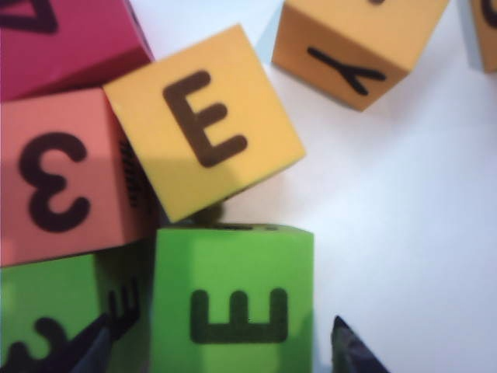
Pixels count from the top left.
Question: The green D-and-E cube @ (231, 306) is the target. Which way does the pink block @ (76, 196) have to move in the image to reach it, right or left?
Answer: right

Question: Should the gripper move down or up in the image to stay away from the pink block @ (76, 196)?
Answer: down

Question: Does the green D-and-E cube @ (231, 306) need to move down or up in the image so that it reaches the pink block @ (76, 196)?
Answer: up

